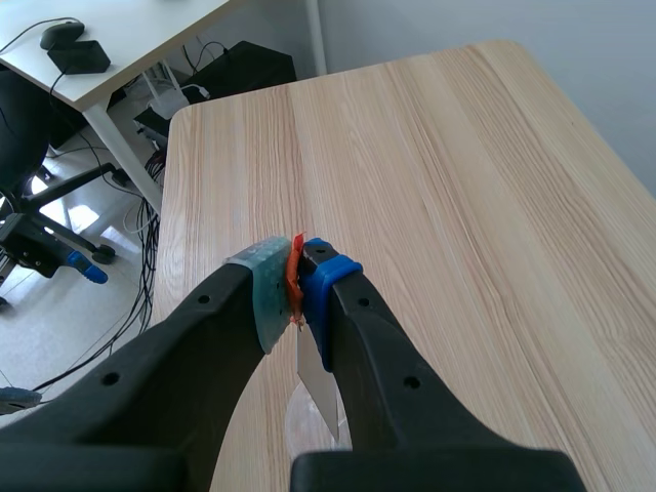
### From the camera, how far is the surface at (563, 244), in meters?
approx. 0.452 meters

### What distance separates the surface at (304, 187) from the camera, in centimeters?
approx. 54.6 centimeters

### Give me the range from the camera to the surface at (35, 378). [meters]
approx. 1.224 meters

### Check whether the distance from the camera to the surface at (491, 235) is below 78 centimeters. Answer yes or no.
yes

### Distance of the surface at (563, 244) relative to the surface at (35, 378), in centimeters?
approx. 147.6 centimeters

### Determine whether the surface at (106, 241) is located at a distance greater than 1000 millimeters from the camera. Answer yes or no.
yes

